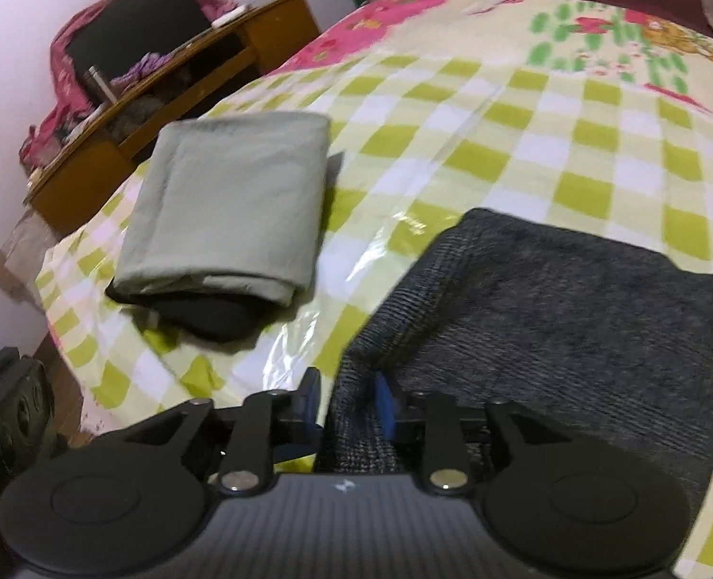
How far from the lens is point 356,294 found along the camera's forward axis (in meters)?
0.28

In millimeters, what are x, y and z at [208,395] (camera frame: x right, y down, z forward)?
(-124, 89, 271)

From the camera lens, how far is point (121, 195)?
1.930ft

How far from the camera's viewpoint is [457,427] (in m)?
0.07

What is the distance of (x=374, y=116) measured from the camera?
0.41 m

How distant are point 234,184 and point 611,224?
0.34 m

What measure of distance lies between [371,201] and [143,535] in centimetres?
31.6

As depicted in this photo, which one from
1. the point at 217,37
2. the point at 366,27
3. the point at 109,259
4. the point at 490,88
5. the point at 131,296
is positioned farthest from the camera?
the point at 217,37

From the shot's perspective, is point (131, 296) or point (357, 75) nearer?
point (131, 296)

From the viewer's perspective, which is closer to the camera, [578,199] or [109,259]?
[578,199]

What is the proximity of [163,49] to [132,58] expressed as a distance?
0.14 m

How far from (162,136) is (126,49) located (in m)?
1.23

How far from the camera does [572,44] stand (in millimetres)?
435

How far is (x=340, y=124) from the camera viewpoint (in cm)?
42.8

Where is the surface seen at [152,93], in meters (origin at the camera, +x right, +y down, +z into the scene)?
(-0.719, -0.705, 0.976)

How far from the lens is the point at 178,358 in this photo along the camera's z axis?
0.31 metres

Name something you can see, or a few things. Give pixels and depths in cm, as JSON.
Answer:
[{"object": "bed", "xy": [516, 129], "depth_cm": 33.9}]

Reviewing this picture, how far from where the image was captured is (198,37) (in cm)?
116.9
